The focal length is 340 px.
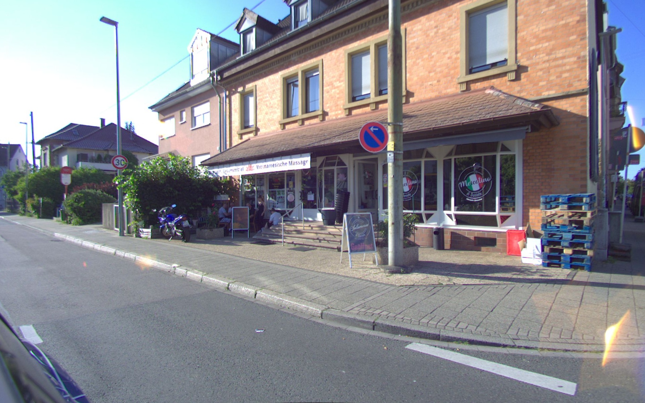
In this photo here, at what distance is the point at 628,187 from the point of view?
7437 mm

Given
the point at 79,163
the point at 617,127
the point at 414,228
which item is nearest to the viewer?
the point at 414,228

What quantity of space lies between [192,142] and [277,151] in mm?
9646

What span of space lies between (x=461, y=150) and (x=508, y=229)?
2384 mm

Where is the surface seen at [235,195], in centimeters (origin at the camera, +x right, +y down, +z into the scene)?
(-399, -23, 1642)

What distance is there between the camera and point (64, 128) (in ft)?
142

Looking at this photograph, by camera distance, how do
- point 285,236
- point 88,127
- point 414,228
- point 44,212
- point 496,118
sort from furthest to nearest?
point 88,127, point 44,212, point 285,236, point 496,118, point 414,228

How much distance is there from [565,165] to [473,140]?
2.13 metres

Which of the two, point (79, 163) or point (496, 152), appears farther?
point (79, 163)

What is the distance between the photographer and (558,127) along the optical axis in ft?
25.5

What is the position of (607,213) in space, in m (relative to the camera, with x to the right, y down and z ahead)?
(6.25, 0.27, 7.22)

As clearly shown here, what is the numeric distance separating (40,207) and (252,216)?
26772 mm

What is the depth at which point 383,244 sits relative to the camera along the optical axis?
7.32m

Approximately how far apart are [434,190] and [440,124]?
2.44 meters

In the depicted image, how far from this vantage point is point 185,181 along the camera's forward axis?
14982mm

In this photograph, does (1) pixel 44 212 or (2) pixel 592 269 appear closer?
(2) pixel 592 269

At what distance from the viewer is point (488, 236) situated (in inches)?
347

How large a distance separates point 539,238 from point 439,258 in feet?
6.76

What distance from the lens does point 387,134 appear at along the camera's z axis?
6.51 metres

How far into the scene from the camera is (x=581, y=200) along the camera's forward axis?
6462mm

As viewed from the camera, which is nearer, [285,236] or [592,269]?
[592,269]

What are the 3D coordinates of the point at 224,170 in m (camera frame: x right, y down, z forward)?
(-3.97, -1.24, 14.34)

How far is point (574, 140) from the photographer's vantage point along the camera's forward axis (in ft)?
24.8
